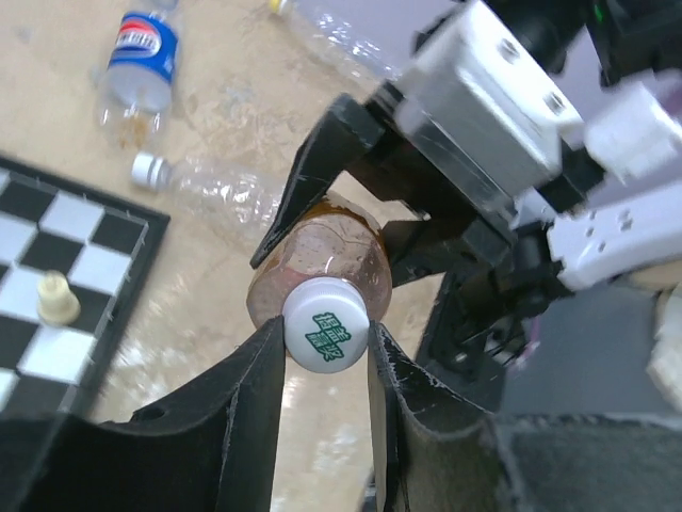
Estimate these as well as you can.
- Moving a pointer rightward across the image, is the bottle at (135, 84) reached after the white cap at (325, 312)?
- No
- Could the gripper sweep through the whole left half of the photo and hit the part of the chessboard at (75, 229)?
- Yes
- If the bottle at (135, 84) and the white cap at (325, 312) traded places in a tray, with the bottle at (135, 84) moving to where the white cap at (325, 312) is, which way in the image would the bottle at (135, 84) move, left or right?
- Right
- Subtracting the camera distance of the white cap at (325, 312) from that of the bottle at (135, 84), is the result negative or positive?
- Positive
